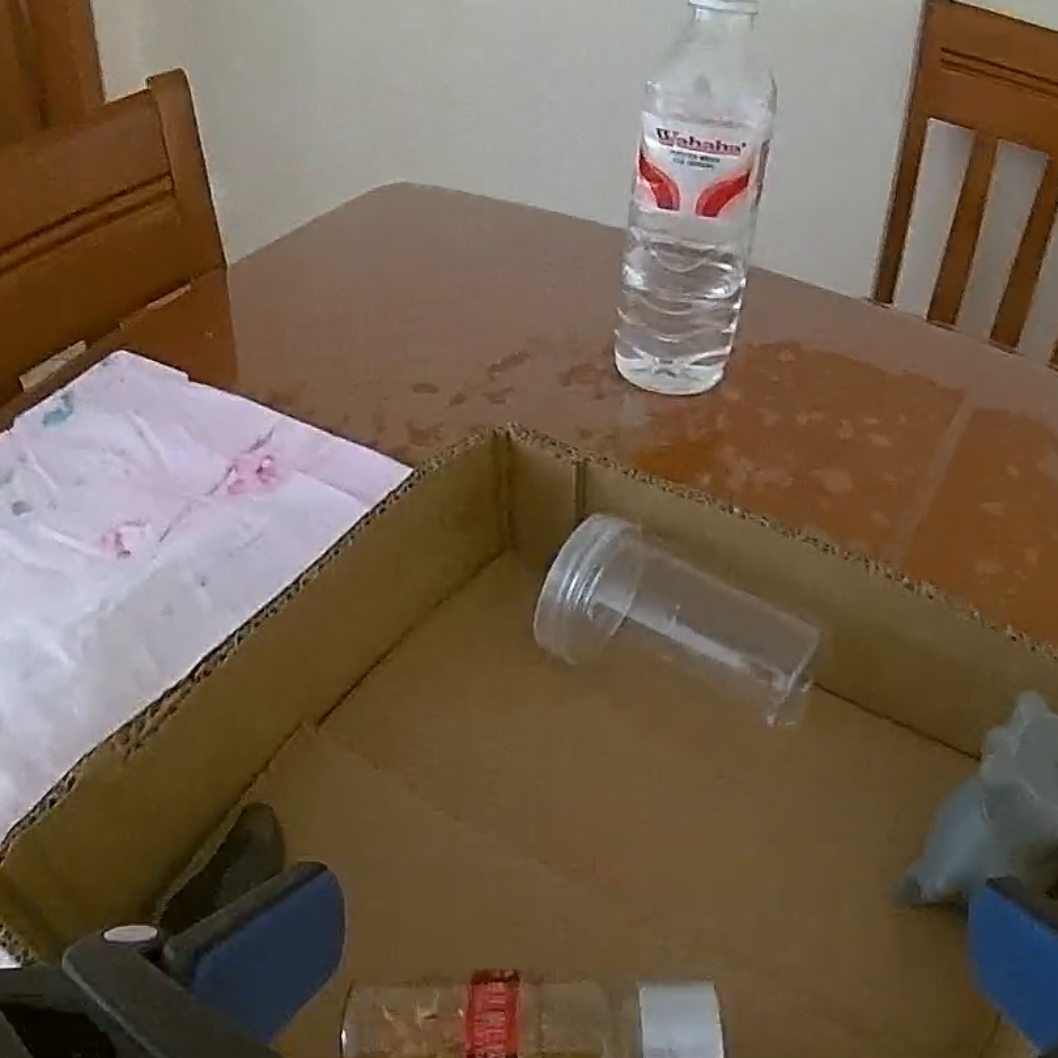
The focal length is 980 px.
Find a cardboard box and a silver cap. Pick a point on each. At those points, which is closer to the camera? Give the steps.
Cardboard box: at (500, 803), depth ≈ 31.2 cm
Silver cap: at (682, 1015), depth ≈ 22.1 cm
Compare the depths: 22.1 < 31.2
Answer: silver cap
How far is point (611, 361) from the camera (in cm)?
51.7
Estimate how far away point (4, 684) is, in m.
0.33
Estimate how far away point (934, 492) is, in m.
0.46
